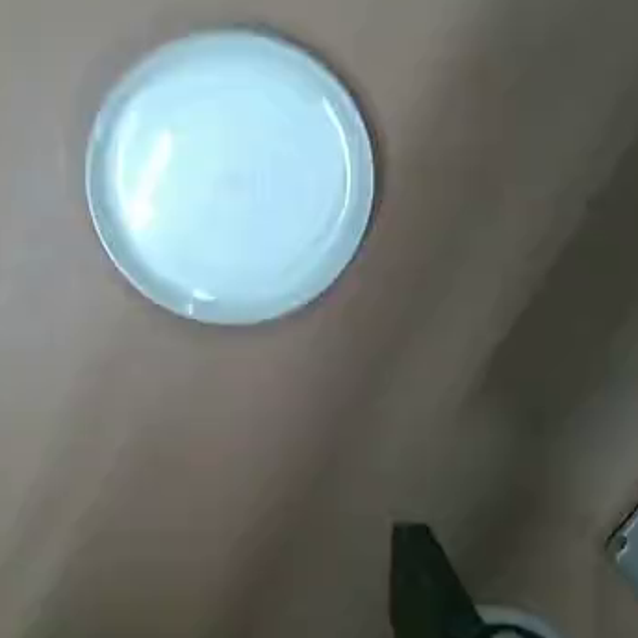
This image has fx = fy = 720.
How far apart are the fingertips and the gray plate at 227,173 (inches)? 13.5
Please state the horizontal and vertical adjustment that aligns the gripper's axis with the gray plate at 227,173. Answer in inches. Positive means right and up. (0.2, 3.6)
